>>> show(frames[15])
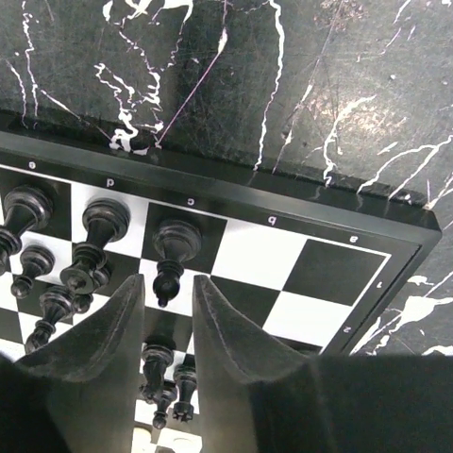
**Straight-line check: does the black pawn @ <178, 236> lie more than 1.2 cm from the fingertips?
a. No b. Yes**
b.

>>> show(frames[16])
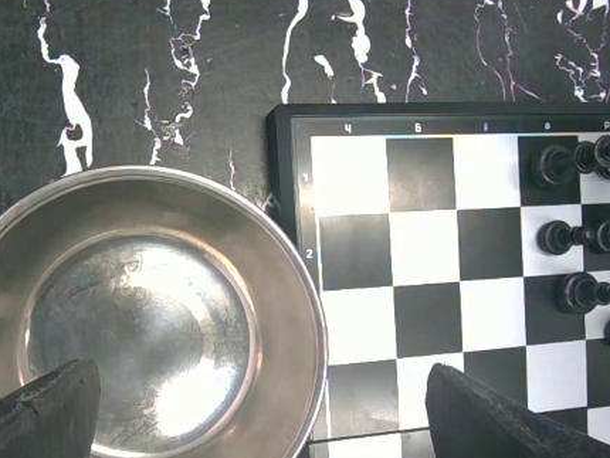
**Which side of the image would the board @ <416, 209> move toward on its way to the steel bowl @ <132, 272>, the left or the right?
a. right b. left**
b.

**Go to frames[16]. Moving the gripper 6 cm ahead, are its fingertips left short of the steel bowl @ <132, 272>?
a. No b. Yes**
b.

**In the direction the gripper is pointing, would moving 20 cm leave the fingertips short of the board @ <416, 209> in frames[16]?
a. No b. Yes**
a.

